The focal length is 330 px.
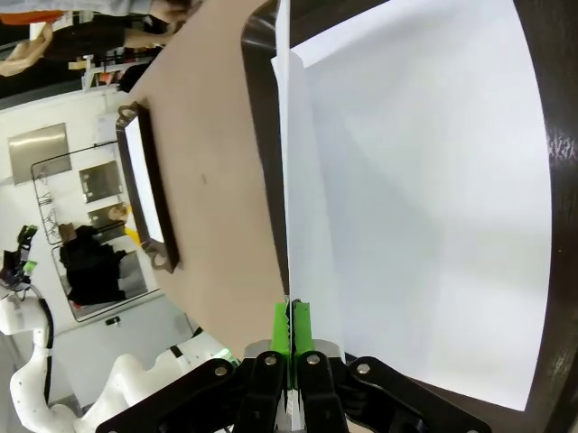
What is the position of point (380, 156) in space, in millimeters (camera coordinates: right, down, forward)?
(63, -49, 219)

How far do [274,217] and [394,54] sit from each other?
180mm

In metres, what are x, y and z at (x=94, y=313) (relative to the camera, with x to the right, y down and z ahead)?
(-2.819, 1.247, 3.959)

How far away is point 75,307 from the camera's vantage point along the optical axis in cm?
379.4

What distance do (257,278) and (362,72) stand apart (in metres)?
0.300

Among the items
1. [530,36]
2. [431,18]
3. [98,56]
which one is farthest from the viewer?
[98,56]

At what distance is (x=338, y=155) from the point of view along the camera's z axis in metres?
0.251

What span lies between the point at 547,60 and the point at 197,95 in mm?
414

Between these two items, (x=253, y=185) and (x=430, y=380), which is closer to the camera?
(x=430, y=380)

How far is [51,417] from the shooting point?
63.4 cm

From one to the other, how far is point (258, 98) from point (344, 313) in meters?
0.216

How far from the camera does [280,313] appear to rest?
0.135 metres

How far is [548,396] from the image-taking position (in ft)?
0.480

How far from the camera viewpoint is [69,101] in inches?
134.02

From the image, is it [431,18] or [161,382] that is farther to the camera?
[161,382]

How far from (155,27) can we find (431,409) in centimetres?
323.6

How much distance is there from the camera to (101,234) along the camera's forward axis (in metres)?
3.856

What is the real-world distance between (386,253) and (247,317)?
1.054 ft

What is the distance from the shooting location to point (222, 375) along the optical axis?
0.313ft

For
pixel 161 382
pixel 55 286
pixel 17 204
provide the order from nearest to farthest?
pixel 161 382
pixel 17 204
pixel 55 286

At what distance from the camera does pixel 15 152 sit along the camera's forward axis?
304.6 centimetres

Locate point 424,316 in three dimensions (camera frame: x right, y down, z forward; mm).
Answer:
(101, 68, 226)

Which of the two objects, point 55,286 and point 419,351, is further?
point 55,286
